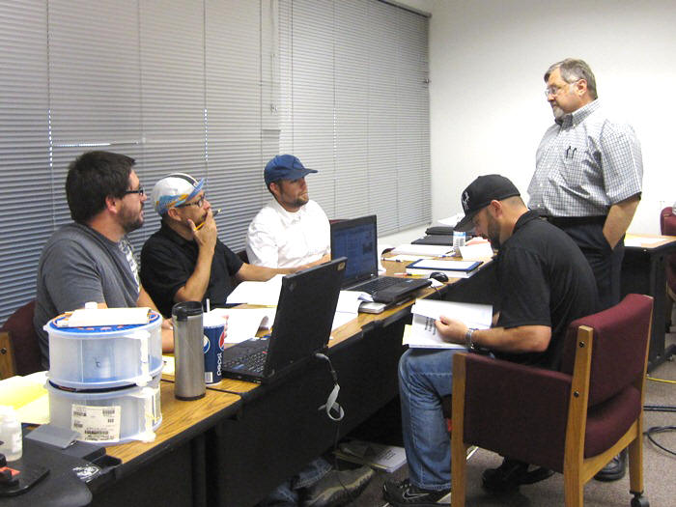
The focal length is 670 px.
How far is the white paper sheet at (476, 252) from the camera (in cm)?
379.1
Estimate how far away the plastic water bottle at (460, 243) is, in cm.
385.9
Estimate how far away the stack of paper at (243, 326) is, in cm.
221.1
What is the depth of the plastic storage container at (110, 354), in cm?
134.5
